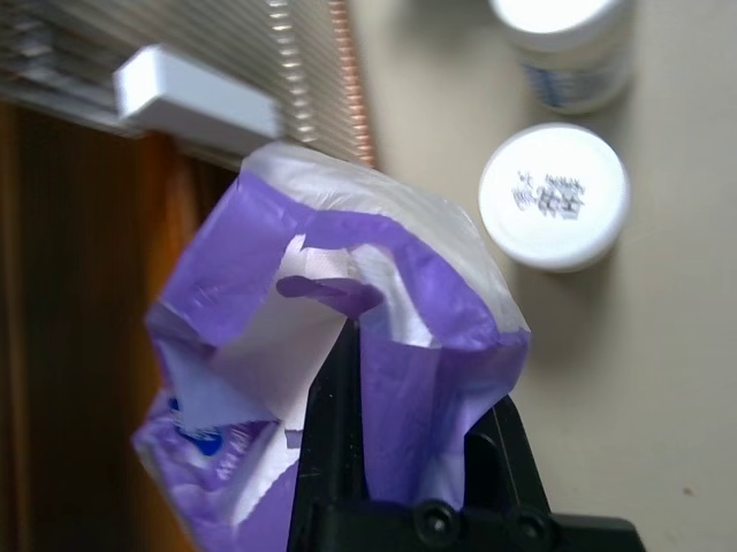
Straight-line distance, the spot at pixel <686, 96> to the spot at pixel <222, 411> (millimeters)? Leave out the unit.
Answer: 236
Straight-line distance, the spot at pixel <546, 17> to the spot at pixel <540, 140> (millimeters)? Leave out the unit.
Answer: 51
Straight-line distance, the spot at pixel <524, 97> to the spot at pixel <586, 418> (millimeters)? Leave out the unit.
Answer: 170
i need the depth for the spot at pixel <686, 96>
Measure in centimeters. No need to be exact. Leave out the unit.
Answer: 20
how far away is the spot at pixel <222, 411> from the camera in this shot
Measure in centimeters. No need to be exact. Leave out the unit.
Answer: 12
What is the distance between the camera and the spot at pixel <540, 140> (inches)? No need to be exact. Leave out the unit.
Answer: 6
